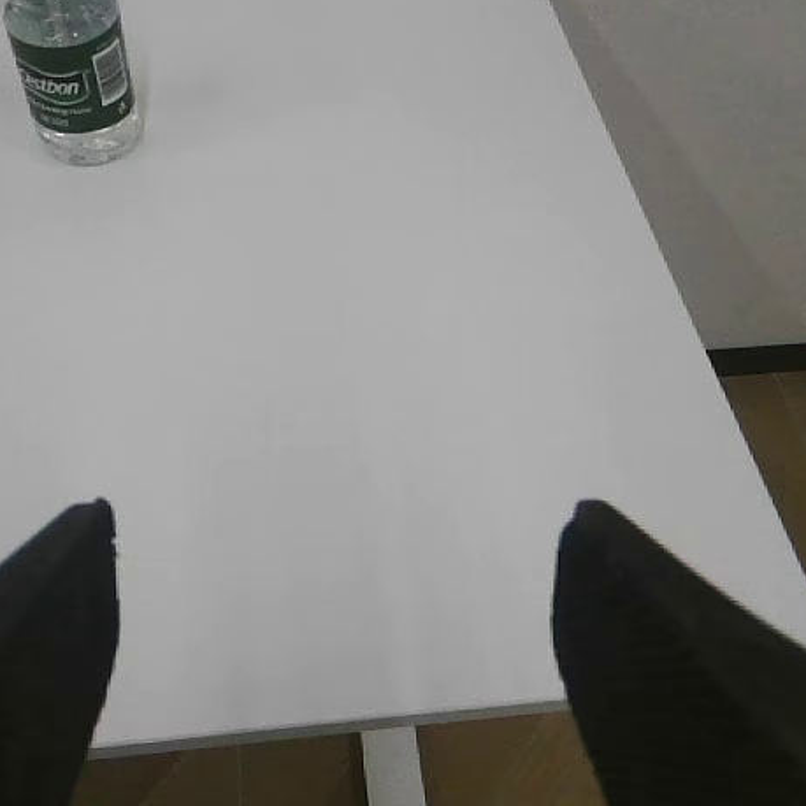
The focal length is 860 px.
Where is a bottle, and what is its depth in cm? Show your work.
Pixel: (60, 11)
Endpoints: (19, 69), (124, 48)
Apparent size = sqrt((124 - 19)^2 + (69 - 48)^2) = 107 px
True size ≈ 5.4 cm
Distance from the camera = focal length * true size / apparent size = 860 * 5.4 / 107 = 43.4 cm
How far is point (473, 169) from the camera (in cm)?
50.2
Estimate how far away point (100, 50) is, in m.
0.44
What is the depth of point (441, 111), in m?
0.53
